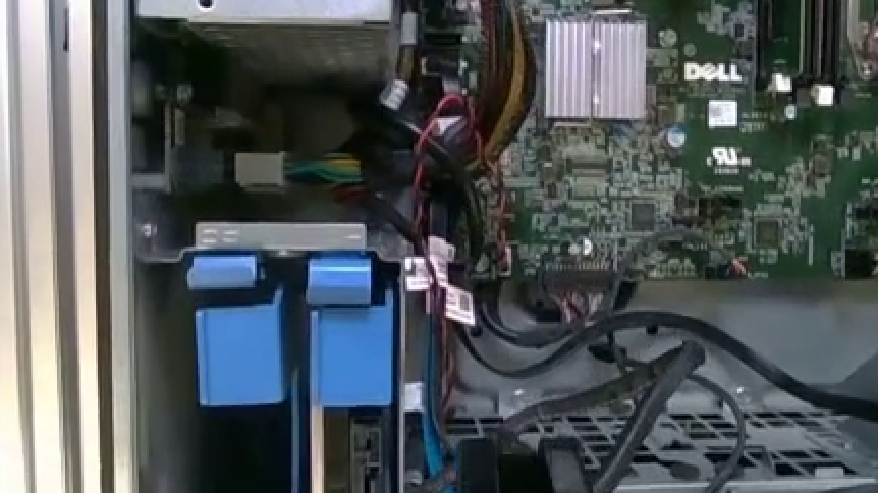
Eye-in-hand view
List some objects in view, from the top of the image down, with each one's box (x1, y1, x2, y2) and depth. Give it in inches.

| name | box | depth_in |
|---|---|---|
| silver heatsink | [544, 16, 648, 122] | 13.5 |
| black cable | [381, 108, 487, 267] | 10.7 |
| black cable | [350, 191, 426, 253] | 11.3 |
| black cable | [477, 228, 713, 348] | 14.0 |

